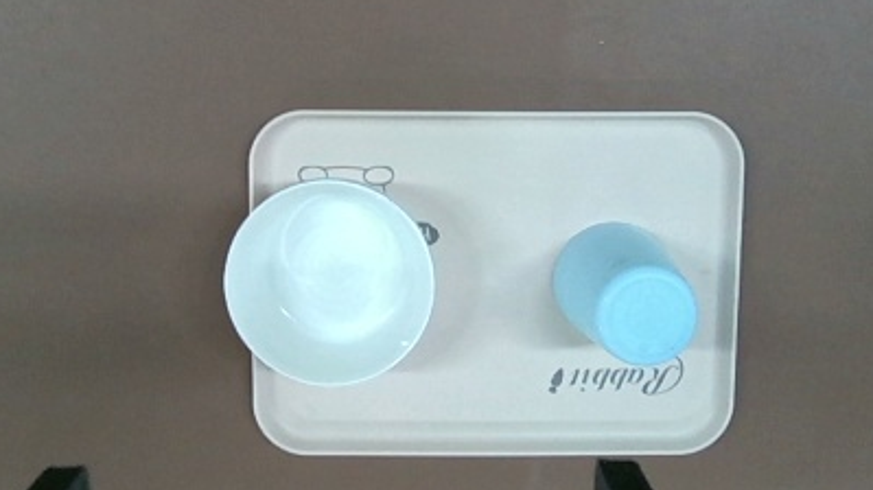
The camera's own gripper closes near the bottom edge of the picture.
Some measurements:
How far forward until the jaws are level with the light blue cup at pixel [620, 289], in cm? 28.5 cm.
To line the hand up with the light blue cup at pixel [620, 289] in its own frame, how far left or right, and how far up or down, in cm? 12.7 cm right; 3.3 cm down.
